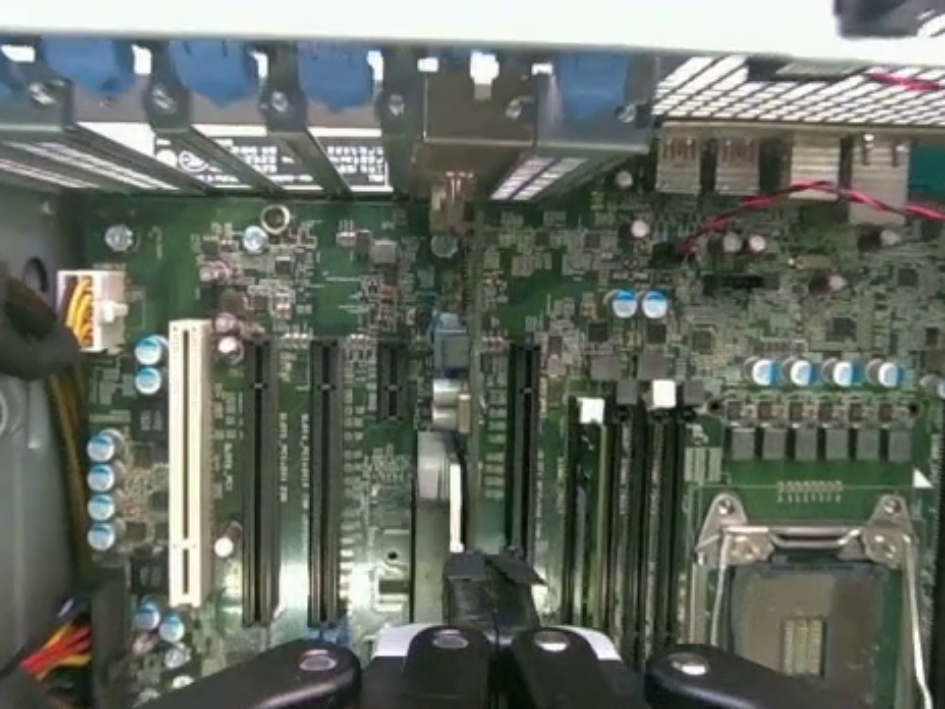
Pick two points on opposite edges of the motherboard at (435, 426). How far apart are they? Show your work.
True size ≈ 27.4 cm
Endpoints: (91, 417), (944, 441)
Apparent size = sqrt((944 - 91)^2 + (441 - 417)^2) = 853 px
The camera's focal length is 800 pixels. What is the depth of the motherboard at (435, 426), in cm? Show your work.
Depth = focal length * true size / apparent size = 800 * 27.4 / 853 = 25.7 cm
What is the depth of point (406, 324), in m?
0.252
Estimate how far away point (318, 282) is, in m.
0.250
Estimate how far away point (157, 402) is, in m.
0.247
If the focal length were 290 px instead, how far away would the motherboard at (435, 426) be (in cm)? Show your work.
Depth = focal length * true size / apparent size = 290 * 27.4 / 853 = 9.3 cm
